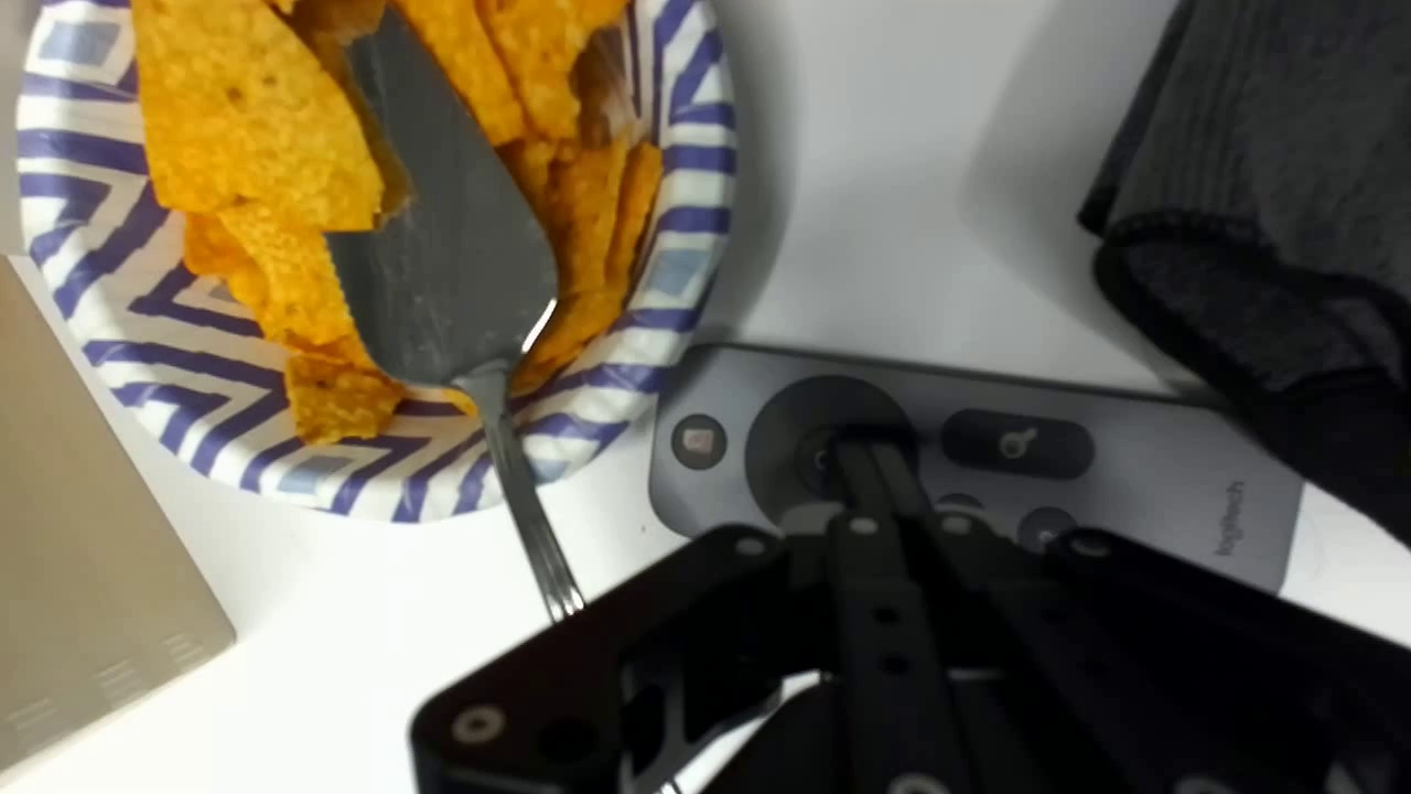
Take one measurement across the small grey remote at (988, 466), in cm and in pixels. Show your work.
Real size ≈ 14.1 cm
Edge pixels: (654, 435), (1301, 496)
Size in pixels = √((1301 − 654)² + (496 − 435)²) = 650 px
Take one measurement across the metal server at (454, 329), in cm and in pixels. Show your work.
Real size ≈ 4.4 cm
Edge pixels: (385, 372), (556, 267)
Size in pixels = √((556 − 385)² + (372 − 267)²) = 201 px
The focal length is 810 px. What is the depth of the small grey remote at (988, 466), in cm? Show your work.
Distance from the camera = focal length × real size ÷ size in pixels = 810 × 14.1 ÷ 650 = 17.6 cm
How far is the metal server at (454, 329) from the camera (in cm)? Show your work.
Distance from the camera = focal length × real size ÷ size in pixels = 810 × 4.4 ÷ 201 = 17.7 cm
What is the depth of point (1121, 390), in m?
0.178
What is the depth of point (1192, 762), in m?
0.073
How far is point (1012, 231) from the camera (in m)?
0.179
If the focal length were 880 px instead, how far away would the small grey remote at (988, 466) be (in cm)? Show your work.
Distance from the camera = focal length × real size ÷ size in pixels = 880 × 14.1 ÷ 650 = 19.1 cm
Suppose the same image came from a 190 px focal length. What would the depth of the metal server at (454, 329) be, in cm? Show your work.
Distance from the camera = focal length × real size ÷ size in pixels = 190 × 4.4 ÷ 201 = 4.2 cm
